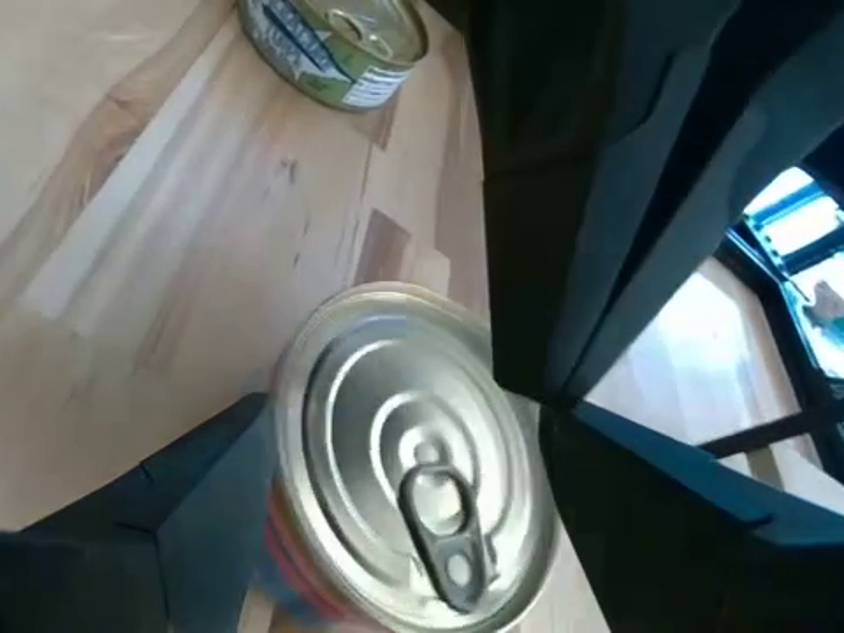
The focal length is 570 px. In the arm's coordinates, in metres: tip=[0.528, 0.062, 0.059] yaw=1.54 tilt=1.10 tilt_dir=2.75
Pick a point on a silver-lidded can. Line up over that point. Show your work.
Silver-lidded can: pixel (378, 572)
Spot straight below the gripper: (416, 415)
Error right in the picture ~ 0.006 m (as if seen from straight overhead; perspective puts the point's pixel left of the landing spot)
Error up in the picture ~ -0.024 m
Picture right, in the arm's axes = (cos(yaw), sin(yaw)) = (cos(1.54), sin(1.54)) = (0.031, 1.000)
Picture up, in the arm's axes = (-sin(yaw), cos(yaw)) = (-1.000, 0.031)
Move = error right * picture right + error up * picture up = 0.006 * (0.031, 1.000) + (-0.024) * (-1.000, 0.031) = (0.024, 0.005) m
Goal = tip + move = (0.528, 0.062) + (0.024, 0.005) = (0.552, 0.067) m
Length of the move = sqrt(0.024**2 + 0.005**2) = 0.025 m
Lined up already (within 0.02 m)? 0.025 >= 0.02, so no
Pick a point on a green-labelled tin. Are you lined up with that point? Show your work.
Green-labelled tin: pixel (343, 46)
Spot straight below the gripper: (416, 415)
Error right in the picture ~ -0.001 m
Error up in the picture ~ 0.180 m
Picture right, in the arm's axes = (cos(yaw), sin(yaw)) = (cos(1.54), sin(1.54)) = (0.031, 1.000)
Picture up, in the arm's axes = (-sin(yaw), cos(yaw)) = (-1.000, 0.031)
Move = error right * picture right + error up * picture up = -0.001 * (0.031, 1.000) + 0.180 * (-1.000, 0.031) = (-0.180, 0.005) m
Goal = tip + move = (0.528, 0.062) + (-0.180, 0.005) = (0.348, 0.067) m
Length of the move = sqrt((-0.180)**2 + 0.005**2) = 0.180 m
Lined up (within 0.02 m)? 0.180 >= 0.02, so no
